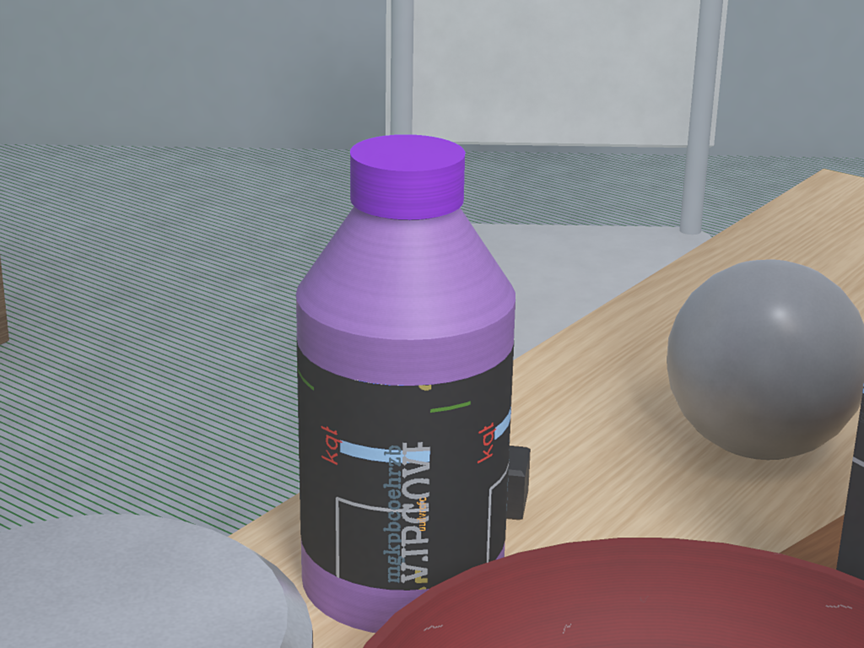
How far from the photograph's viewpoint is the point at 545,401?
0.565 meters

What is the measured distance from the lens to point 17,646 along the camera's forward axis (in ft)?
0.810

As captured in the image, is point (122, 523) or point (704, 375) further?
point (704, 375)

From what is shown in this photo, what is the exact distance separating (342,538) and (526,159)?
334.3 cm

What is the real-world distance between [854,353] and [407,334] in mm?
173

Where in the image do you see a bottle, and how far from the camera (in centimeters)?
(402, 388), 40.3 centimeters

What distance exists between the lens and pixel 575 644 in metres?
0.397

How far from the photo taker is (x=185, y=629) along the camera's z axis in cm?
25.2

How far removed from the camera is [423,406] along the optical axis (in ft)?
1.332

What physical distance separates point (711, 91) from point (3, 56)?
2.213m

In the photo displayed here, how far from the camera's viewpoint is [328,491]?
1.395ft

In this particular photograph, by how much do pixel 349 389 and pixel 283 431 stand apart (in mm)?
2102

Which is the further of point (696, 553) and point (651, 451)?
point (651, 451)

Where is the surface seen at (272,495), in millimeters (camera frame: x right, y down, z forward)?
(-236, 254, 2314)

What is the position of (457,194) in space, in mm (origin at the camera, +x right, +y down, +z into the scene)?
(7, -33, 405)

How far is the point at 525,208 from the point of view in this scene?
3430 mm

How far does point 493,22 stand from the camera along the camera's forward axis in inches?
76.25

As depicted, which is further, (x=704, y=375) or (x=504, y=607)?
(x=704, y=375)
